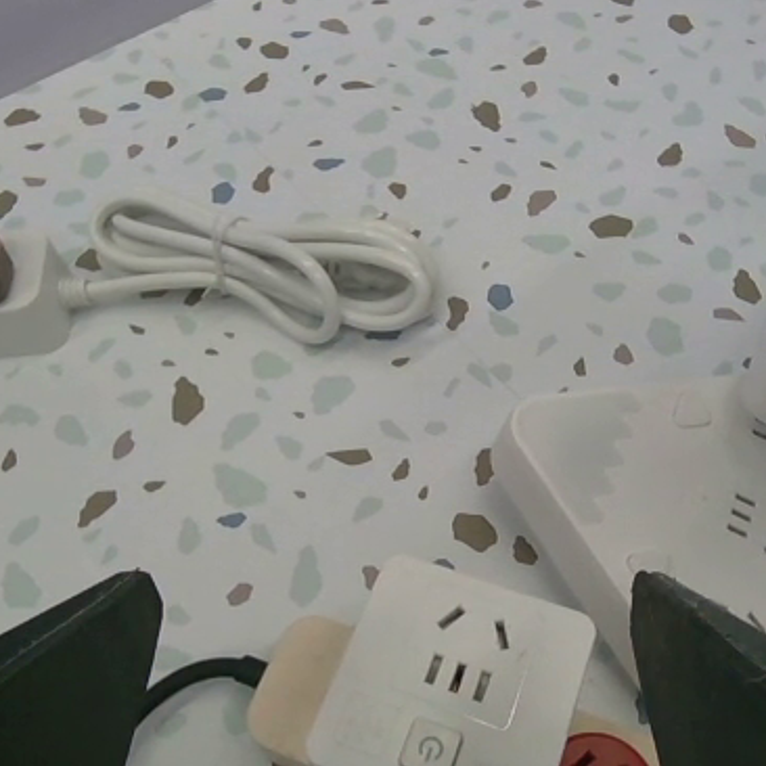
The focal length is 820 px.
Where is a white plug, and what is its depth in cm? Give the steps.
Location: (444, 718)
Edges: (338, 673), (561, 747)
Span in pixels = √((561 - 338)² + (747 - 673)²) = 235 px
Actual span ≈ 5.7 cm
Depth = focal length × actual span / span in pixels = 820 × 5.7 / 235 = 19.9 cm
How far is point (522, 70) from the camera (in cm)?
46.2
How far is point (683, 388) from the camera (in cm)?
30.1
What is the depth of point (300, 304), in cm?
36.3
